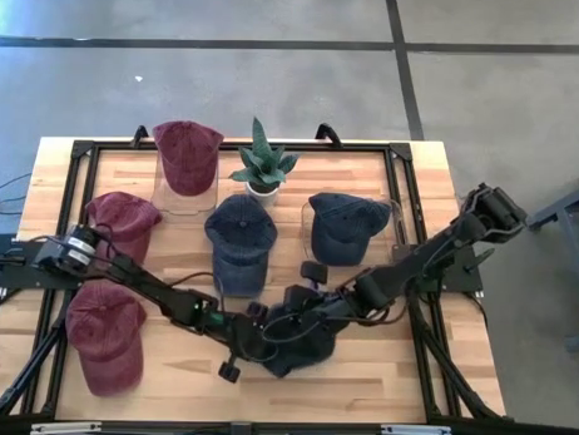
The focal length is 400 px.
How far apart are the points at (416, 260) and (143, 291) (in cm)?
48.2
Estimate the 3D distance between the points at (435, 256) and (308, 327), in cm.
24.4
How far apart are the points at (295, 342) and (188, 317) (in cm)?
21.7
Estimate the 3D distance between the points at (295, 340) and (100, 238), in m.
0.421
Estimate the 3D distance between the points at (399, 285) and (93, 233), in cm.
54.1
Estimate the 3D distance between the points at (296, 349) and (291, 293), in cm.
11.0
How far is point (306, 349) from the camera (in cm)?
78.0
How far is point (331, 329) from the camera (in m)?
0.669
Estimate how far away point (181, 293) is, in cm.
79.6
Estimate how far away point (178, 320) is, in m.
0.789
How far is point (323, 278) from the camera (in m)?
0.852
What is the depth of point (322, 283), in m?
0.851
